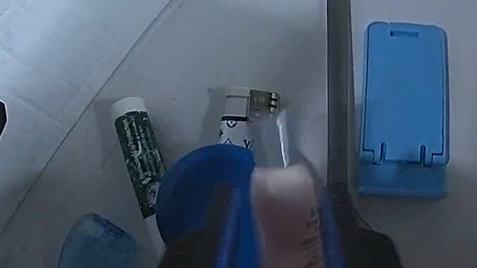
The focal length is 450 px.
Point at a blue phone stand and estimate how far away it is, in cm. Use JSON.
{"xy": [405, 108], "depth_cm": 18.2}
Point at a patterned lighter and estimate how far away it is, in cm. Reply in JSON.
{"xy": [243, 119], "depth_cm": 18.2}
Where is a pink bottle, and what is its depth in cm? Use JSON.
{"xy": [289, 253], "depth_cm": 11.0}
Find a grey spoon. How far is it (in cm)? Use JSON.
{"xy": [338, 57], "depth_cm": 19.6}
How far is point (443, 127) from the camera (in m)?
0.178
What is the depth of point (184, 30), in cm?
20.9
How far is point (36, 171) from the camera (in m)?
0.187
